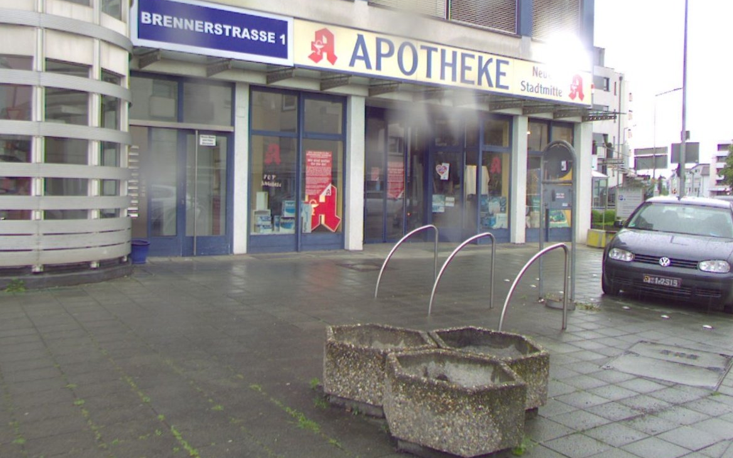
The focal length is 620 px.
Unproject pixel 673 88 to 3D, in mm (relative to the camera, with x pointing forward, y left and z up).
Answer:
(45205, -21311, 9530)

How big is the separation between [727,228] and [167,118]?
9.83m

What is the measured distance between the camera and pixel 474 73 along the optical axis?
14.1m

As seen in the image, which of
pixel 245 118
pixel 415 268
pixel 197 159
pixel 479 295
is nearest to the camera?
pixel 479 295

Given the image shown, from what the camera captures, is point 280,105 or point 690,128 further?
point 690,128

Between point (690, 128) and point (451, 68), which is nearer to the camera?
point (451, 68)

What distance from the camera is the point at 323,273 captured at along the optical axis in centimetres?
950

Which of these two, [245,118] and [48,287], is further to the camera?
[245,118]

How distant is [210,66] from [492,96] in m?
7.03

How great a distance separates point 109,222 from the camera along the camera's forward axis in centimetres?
795

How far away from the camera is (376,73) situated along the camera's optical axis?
40.7ft

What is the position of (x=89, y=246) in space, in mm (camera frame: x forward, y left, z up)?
(7683, 3526, -217)

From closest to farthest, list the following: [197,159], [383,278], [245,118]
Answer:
[383,278], [245,118], [197,159]

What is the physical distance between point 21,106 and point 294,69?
432 centimetres

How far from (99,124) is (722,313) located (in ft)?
27.3

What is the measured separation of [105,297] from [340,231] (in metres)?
6.38

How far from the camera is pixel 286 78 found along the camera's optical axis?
37.4 ft

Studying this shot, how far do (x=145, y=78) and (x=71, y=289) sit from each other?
457cm

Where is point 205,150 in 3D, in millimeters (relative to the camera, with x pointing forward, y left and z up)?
(12323, 3267, 1536)

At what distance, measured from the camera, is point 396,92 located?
13.0m

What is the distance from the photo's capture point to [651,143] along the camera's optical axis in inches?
1819

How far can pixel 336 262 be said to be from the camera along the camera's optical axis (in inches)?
419

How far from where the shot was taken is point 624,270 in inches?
345
